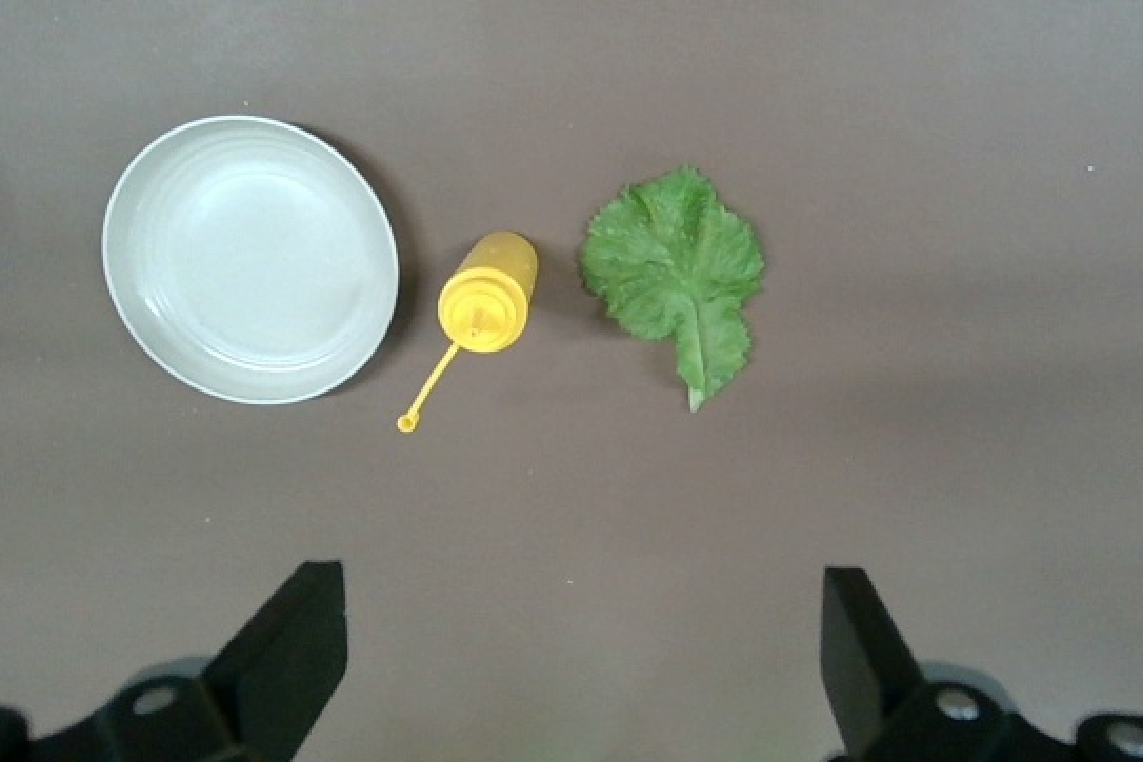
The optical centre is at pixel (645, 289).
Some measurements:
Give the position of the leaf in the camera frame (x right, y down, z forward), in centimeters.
(1.7, -2.0, 54.6)
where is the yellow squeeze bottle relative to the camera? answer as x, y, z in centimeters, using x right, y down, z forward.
(-8.3, 0.3, 43.0)
